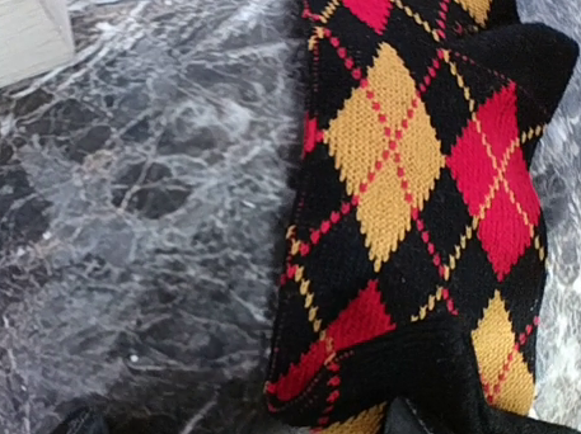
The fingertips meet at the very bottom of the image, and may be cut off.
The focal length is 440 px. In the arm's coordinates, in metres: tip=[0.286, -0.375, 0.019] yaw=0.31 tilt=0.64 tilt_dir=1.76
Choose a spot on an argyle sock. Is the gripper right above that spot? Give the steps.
Argyle sock: at (410, 293)
Going straight down, the gripper lands at: (244, 422)
Error right in the image ≈ 0.042 m
Error up in the image ≈ 0.032 m
Image right, in the arm's axes = (cos(yaw), sin(yaw)) = (cos(0.31), sin(0.31)) = (0.952, 0.305)
Image up, in the arm's axes = (-sin(yaw), cos(yaw)) = (-0.305, 0.952)
Move = error right × image right + error up × image up = 0.042 × (0.952, 0.305) + 0.032 × (-0.305, 0.952) = (0.030, 0.043) m
Goal = tip + move = (0.286, -0.375) + (0.030, 0.043) = (0.316, -0.332) m
Distance to move = √(0.030² + 0.043²) = 0.052 m
Lined up (within 0.02 m)? 0.052 ≥ 0.02, so no
